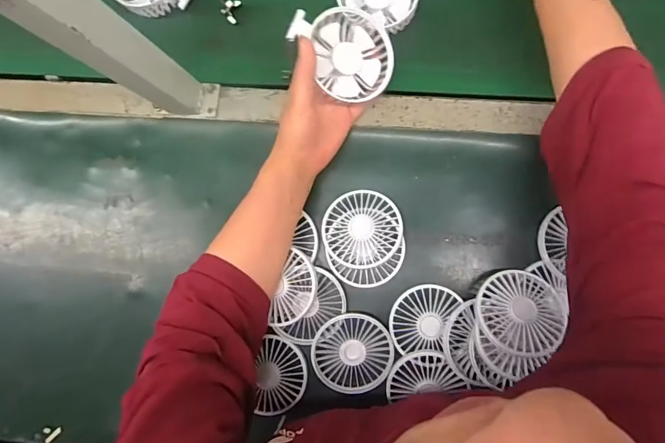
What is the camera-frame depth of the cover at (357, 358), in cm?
44.4
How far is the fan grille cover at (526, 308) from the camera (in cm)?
40.1
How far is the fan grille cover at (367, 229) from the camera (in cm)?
44.1
